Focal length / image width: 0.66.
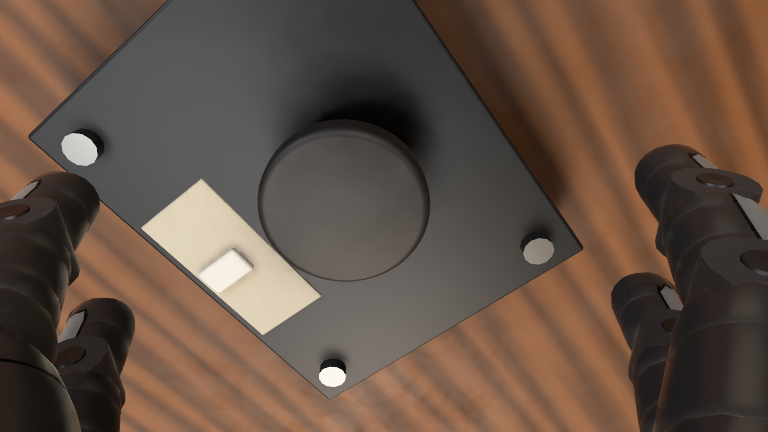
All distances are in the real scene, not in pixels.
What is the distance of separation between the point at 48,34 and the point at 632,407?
454 mm

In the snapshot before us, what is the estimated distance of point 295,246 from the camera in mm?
230

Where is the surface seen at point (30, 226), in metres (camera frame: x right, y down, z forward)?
(-0.066, 0.002, 0.096)

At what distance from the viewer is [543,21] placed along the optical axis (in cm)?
26.5

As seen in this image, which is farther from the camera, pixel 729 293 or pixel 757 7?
pixel 757 7

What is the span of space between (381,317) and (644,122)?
7.30 inches

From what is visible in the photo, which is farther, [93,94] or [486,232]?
[486,232]

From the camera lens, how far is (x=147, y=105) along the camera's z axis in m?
0.235

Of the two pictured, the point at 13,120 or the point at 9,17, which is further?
the point at 13,120

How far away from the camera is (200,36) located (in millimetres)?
222

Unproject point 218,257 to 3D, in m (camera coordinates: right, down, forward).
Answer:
(-0.088, 0.022, 0.272)

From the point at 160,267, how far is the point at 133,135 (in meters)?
0.115

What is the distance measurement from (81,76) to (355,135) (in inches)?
6.59

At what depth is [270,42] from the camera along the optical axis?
22.4cm

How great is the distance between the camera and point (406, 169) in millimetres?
215

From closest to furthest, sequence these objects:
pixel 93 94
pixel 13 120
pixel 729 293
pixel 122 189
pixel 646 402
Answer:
pixel 729 293 → pixel 646 402 → pixel 93 94 → pixel 122 189 → pixel 13 120

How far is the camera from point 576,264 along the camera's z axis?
1.095 ft

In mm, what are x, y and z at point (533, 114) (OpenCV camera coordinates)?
(83, -57, 287)

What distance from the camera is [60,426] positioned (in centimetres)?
5.7

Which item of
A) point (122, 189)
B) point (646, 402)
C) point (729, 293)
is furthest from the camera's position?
point (122, 189)

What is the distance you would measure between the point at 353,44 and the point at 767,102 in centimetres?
23.6

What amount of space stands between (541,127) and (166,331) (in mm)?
277

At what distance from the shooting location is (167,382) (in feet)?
1.225
